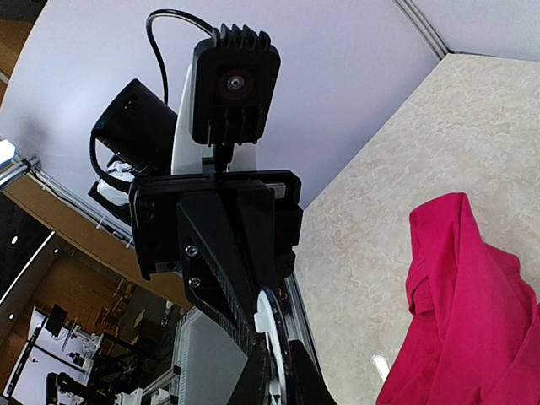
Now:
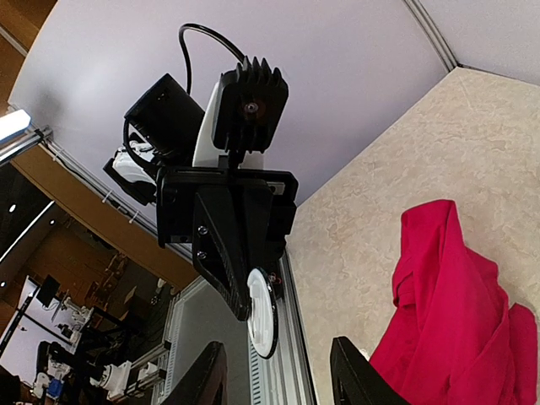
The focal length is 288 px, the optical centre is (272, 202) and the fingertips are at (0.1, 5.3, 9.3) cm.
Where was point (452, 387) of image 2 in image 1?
[484, 401]
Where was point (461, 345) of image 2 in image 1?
[490, 354]
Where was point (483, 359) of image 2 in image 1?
[517, 367]
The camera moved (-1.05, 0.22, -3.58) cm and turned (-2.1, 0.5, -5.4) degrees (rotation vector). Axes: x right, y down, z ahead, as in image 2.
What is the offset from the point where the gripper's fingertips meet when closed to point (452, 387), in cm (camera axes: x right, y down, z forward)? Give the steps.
In image 1: (484, 401)
Lens distortion: too large to triangulate
Depth ~ 20.3 cm
Right of the camera ~ 17.7 cm
Down from the camera ~ 18.1 cm
Offset = (right, down, depth) - fingertips = (17.7, 18.1, 20.3) - (0.1, 5.3, 9.3) = (17.6, 12.8, 11.0) cm
Between the fingers? no
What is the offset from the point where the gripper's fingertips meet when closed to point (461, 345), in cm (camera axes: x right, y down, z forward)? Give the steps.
In image 1: (490, 354)
Lens distortion: too large to triangulate
Depth ~ 22.3 cm
Right of the camera ~ 19.1 cm
Down from the camera ~ 14.4 cm
Offset = (right, down, depth) - fingertips = (19.1, 14.4, 22.3) - (0.1, 5.3, 9.3) = (19.0, 9.1, 13.0) cm
Between the fingers? no
